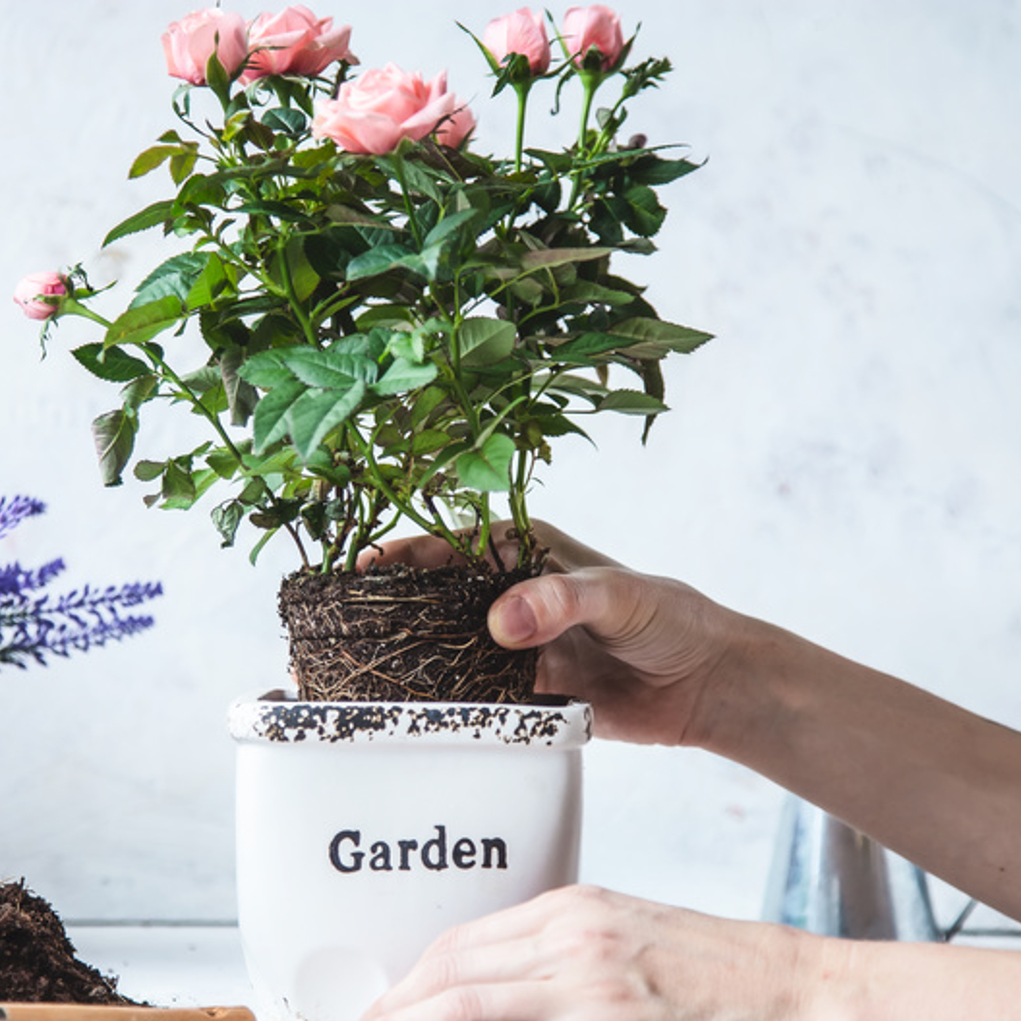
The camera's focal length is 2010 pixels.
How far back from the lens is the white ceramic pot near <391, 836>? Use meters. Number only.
0.758
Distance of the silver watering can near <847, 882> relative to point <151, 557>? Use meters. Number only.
0.456
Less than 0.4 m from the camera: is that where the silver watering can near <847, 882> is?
No
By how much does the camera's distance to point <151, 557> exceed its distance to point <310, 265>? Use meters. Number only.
0.473
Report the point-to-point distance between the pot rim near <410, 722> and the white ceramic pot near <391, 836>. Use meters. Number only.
0.044
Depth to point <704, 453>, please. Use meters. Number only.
1.248
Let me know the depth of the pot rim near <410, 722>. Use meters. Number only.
0.752
